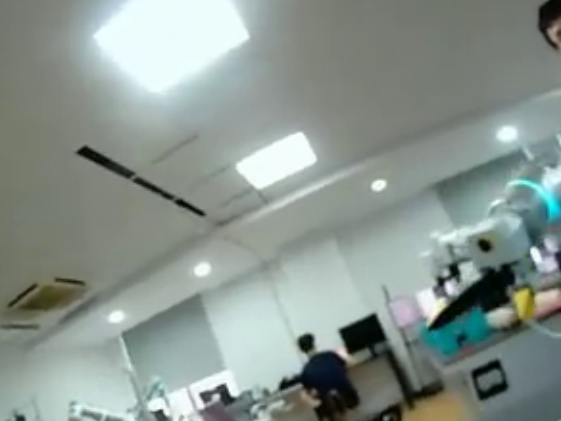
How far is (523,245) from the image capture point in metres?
0.512

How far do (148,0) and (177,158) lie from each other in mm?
1443

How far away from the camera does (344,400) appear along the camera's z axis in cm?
357.6

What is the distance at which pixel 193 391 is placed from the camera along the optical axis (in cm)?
540.6

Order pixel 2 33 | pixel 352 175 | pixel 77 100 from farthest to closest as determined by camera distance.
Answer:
1. pixel 352 175
2. pixel 77 100
3. pixel 2 33

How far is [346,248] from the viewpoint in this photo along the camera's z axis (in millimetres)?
5476

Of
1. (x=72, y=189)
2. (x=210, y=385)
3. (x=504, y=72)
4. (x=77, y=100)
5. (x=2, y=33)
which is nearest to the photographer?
(x=2, y=33)

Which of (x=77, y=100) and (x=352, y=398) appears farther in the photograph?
(x=352, y=398)

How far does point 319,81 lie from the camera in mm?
2772

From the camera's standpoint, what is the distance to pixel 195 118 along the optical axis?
258.7cm

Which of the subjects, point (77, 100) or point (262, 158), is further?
point (262, 158)

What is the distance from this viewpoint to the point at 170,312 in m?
5.846

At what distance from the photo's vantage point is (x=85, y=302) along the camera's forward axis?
436.6 cm

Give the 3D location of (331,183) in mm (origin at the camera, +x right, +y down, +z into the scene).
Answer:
(522, -290, 4233)

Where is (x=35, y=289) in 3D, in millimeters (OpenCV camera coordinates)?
(-2400, 627, 3434)

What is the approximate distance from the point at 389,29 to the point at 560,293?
1.892 metres

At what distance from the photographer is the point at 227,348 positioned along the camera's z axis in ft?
17.949

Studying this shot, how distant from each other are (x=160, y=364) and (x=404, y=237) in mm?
4022

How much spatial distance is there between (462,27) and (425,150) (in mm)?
1887

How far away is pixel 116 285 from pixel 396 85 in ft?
11.745

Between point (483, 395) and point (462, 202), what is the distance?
4.165 metres

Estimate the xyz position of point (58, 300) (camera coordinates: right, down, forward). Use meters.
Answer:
(-2.446, 0.859, 3.938)

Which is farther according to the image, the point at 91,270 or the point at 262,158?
the point at 91,270
